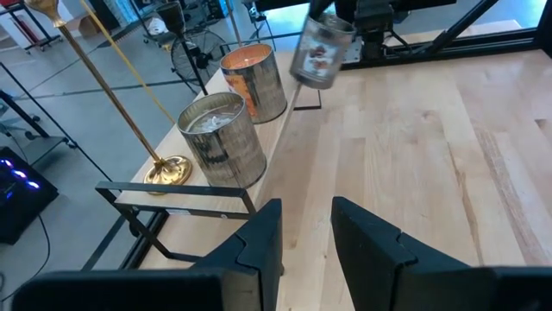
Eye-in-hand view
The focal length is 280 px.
Robot, how far are your fingertips from the gold stem at pixel (x=156, y=159)? [inches] A rough figure will do. Tell me briefly.
roughly 12 in
